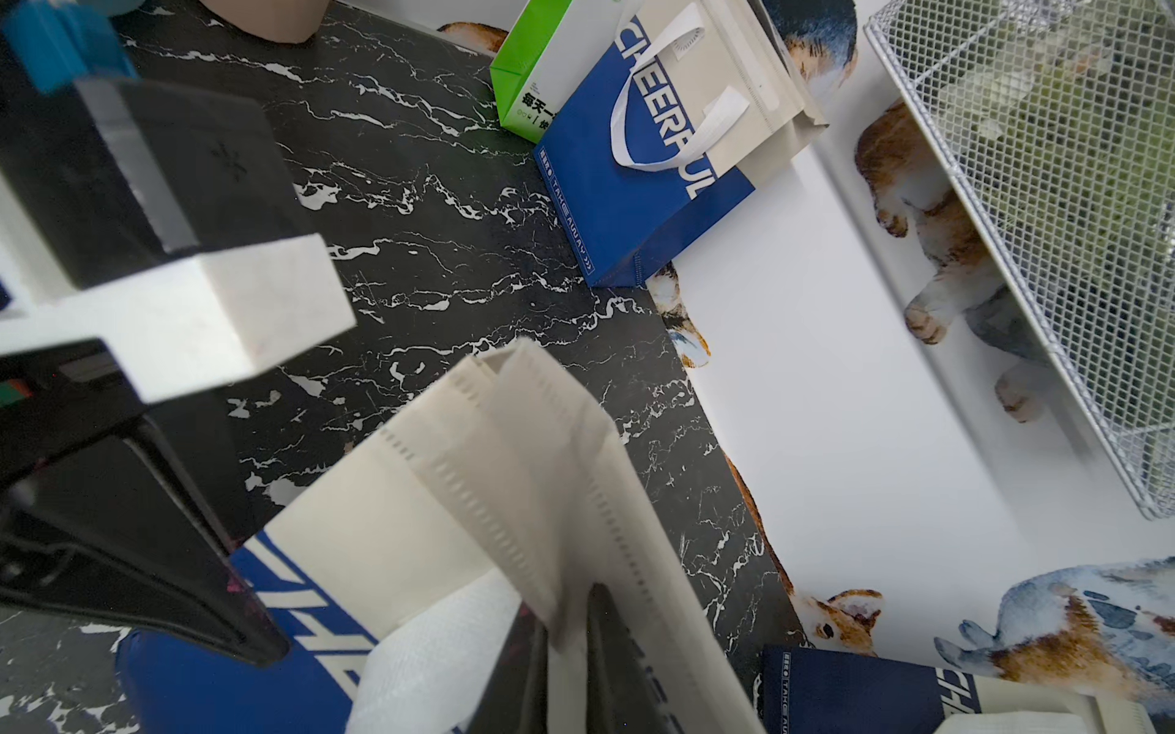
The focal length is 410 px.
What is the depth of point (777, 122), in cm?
36.3
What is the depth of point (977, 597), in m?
0.443
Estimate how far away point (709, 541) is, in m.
0.490
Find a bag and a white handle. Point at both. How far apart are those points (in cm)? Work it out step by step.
Bag: pixel (695, 93), depth: about 40.1 cm
White handle: pixel (728, 108), depth: about 37.4 cm
Difference in the image plane: about 3.7 cm
Depth difference = 40.1 - 37.4 = 2.7 cm
Straight-line distance = sqrt(difference in the image plane^2 + depth difference^2) = sqrt(3.7^2 + 2.7^2) = 4.6 cm
